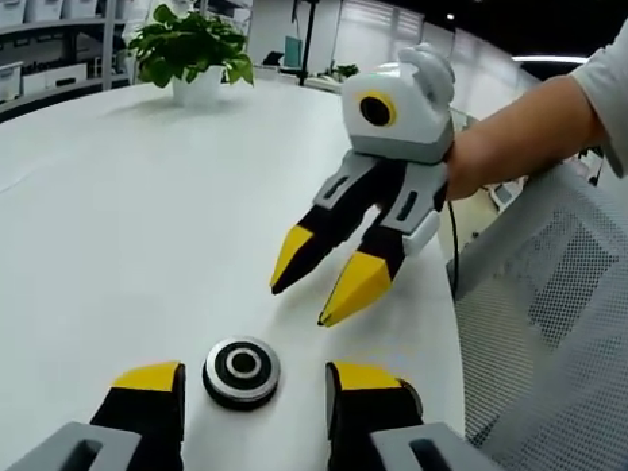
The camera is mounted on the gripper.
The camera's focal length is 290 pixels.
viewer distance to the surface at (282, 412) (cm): 14.1
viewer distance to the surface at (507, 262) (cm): 25.7
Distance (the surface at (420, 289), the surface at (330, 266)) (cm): 9.5
